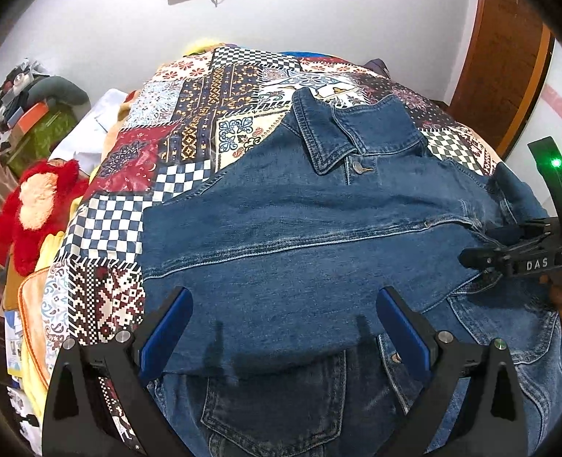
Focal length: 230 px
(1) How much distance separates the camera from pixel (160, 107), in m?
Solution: Approximately 0.390m.
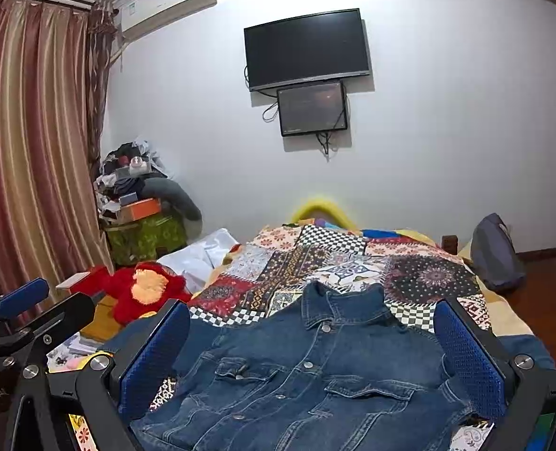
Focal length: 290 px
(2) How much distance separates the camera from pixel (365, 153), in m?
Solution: Approximately 1.651m.
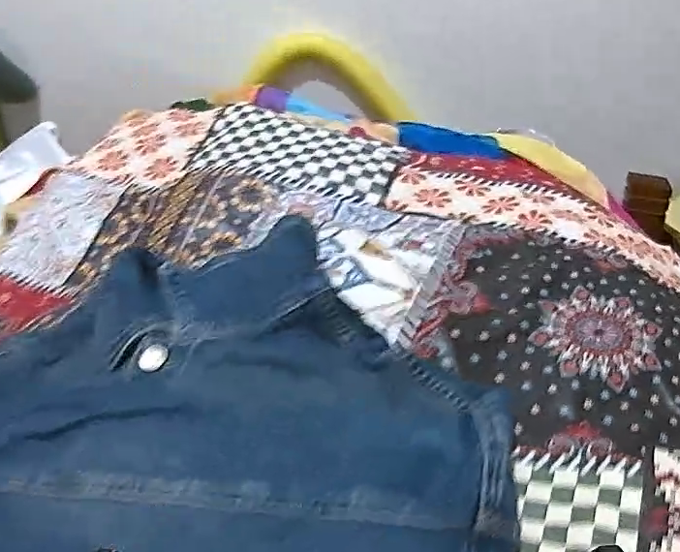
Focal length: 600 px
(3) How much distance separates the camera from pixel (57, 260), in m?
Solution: Approximately 0.620m.
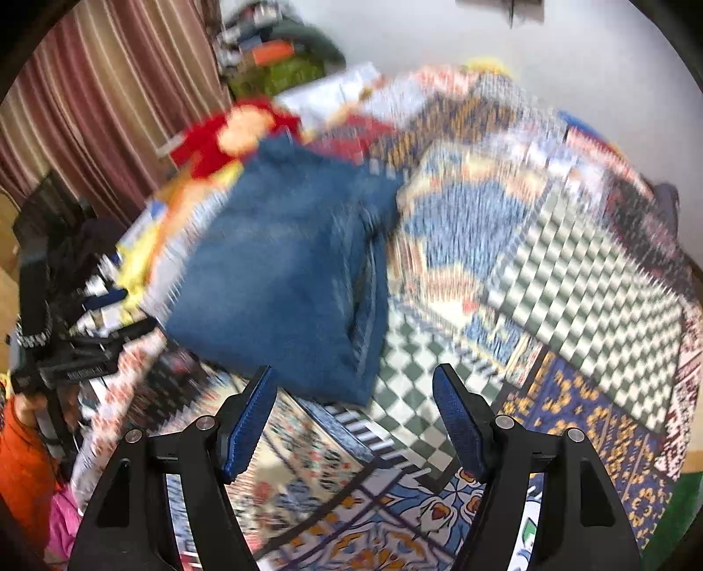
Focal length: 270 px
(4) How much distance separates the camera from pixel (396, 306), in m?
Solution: Approximately 0.227m.
